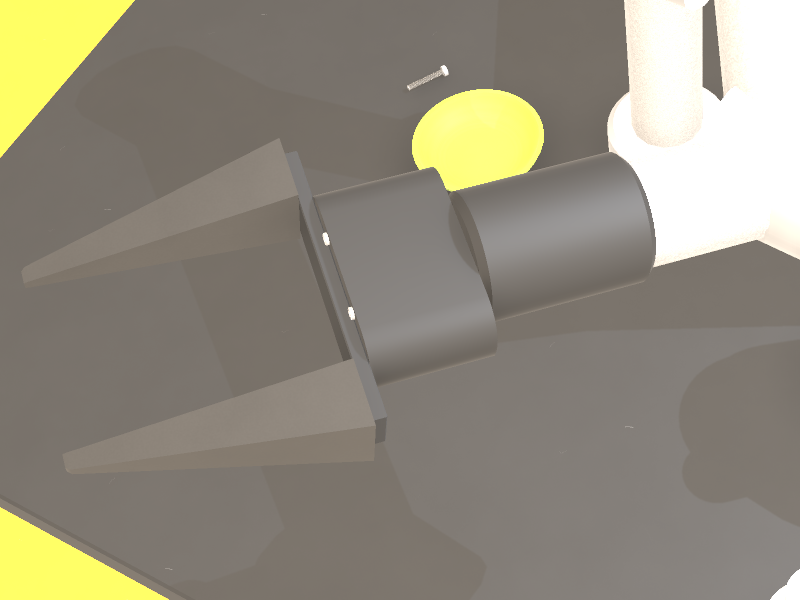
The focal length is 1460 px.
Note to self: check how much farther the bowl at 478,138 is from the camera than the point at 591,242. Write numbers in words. forty-four centimetres
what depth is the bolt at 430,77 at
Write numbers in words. one hundred four centimetres
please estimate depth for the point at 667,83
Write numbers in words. eighty-eight centimetres
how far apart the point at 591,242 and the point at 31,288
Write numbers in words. fifty-five centimetres
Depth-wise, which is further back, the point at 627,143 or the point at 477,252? the point at 627,143
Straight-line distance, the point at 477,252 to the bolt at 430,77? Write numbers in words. fifty centimetres
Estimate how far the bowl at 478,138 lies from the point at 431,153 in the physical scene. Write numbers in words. three centimetres
